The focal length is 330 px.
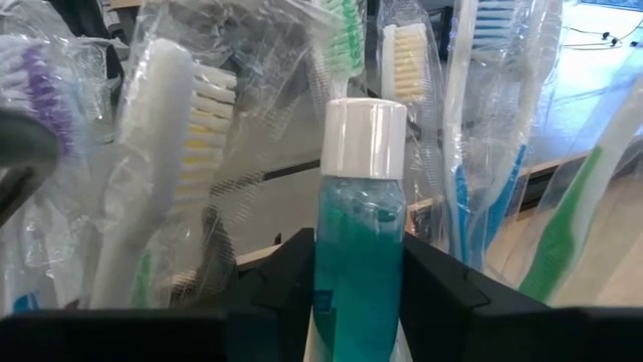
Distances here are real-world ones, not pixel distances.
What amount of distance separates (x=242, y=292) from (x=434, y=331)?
0.043 m

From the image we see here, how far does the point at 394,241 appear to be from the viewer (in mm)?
87

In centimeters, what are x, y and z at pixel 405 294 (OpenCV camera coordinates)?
(2.2, 3.0, 8.8)

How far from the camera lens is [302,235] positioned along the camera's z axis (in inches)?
3.82

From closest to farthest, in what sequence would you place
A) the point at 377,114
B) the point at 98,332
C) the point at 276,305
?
the point at 98,332, the point at 276,305, the point at 377,114

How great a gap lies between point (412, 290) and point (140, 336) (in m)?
0.065

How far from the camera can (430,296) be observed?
0.240ft

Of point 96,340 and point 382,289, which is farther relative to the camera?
point 382,289

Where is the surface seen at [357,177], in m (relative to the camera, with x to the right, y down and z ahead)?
(0.009, -0.002, 0.086)

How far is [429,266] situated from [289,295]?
0.033m

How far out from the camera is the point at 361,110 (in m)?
0.085

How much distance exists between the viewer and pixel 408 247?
89 mm

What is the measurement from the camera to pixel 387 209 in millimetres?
85

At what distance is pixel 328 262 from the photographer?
8.8 centimetres

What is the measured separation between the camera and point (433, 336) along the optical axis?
7.2 cm

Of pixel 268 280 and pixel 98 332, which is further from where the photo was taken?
pixel 268 280
